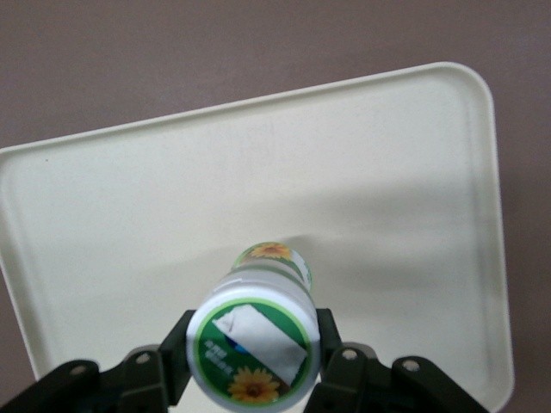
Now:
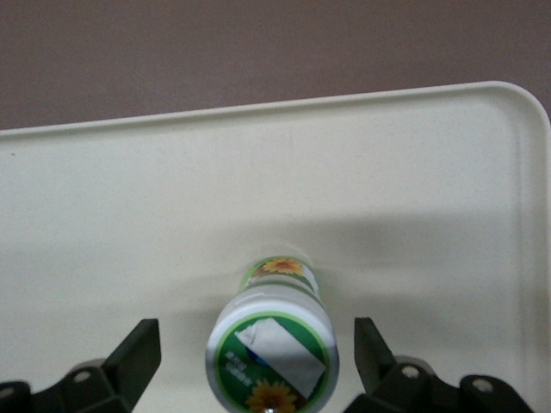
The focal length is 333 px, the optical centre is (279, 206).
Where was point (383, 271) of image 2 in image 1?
[359, 232]
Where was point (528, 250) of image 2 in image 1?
[482, 205]
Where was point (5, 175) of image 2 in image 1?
[42, 177]
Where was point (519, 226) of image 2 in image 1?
[473, 185]
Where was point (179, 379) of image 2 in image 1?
hidden
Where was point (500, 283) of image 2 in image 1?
[460, 235]
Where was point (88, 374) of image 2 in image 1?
on the gripper
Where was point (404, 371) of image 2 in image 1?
on the gripper
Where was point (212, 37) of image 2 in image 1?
[198, 45]
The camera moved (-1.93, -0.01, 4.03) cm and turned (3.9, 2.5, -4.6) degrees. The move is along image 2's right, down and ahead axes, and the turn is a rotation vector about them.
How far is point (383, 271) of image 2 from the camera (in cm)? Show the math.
Same point in image 1: (359, 232)
Lens distortion: small
Without the rotation = (359, 232) rotated by (-3.9, -2.5, 4.6) degrees = (341, 260)
Shift in x = 341 - 383 = -42 px
Pixels from centre = 341 - 279 = 62 px
Depth = (focal length * move right - pixels from centre * move ahead) / shift = (333 * (-1.93) - 62 * 4.03) / (-42) = (-642.69 - 249.86) / (-42) = -892.55 / (-42) = 21.3 cm
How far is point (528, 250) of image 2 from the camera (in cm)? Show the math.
Same point in image 1: (482, 205)
Lens distortion: small
Without the rotation = (482, 205) rotated by (-3.9, -2.5, 4.6) degrees = (462, 243)
Shift in x = 462 - 528 = -66 px
Pixels from centre = 462 - 279 = 183 px
Depth = (focal length * move right - pixels from centre * move ahead) / shift = (333 * (-1.93) - 183 * 4.03) / (-66) = (-642.69 - 737.49) / (-66) = -1380.18 / (-66) = 20.9 cm
